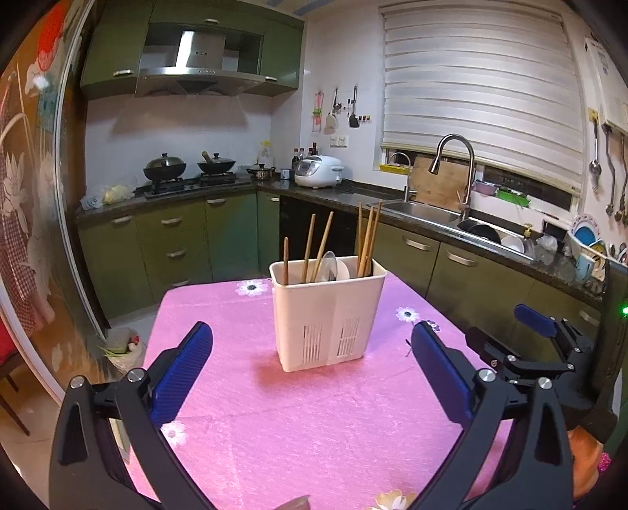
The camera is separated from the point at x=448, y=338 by 15.7 inches.
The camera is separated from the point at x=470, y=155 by 37.3 inches.
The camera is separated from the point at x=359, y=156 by 64.3 inches.
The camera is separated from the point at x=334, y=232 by 48.3 inches.
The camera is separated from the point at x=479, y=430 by 1.7 inches.
